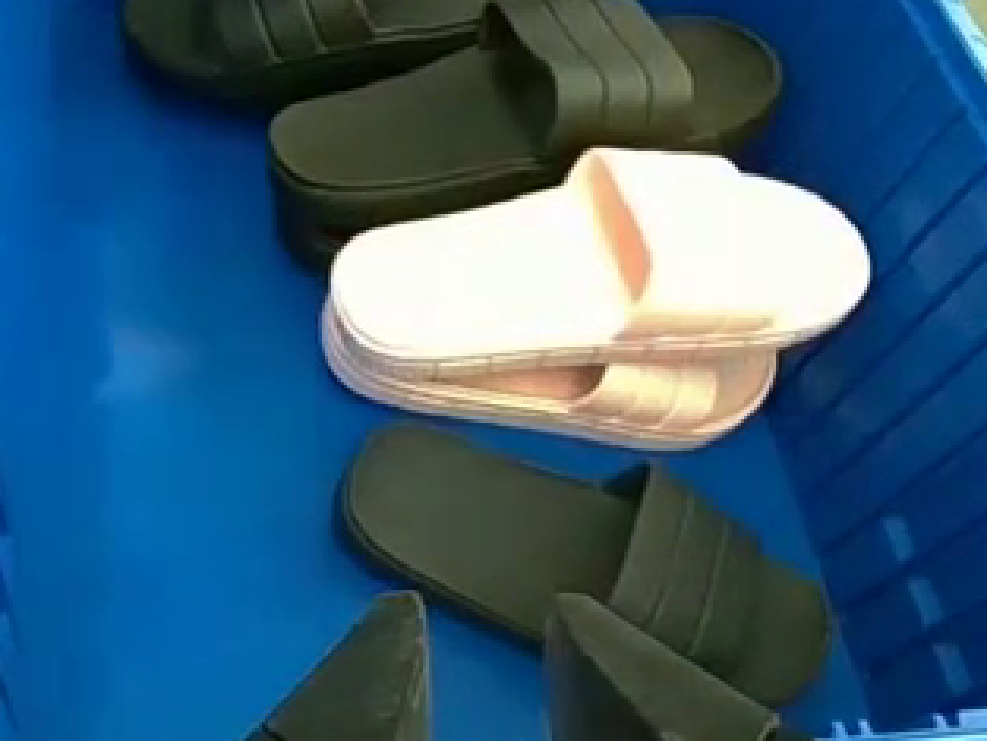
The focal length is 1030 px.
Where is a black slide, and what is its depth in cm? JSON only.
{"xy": [502, 534], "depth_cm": 46.3}
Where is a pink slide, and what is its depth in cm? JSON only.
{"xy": [663, 263], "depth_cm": 44.9}
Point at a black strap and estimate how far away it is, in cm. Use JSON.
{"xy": [600, 83], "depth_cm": 49.2}
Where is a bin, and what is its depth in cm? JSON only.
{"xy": [77, 591], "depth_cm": 43.5}
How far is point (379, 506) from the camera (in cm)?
45.8
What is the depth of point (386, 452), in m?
0.474
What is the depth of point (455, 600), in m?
0.452
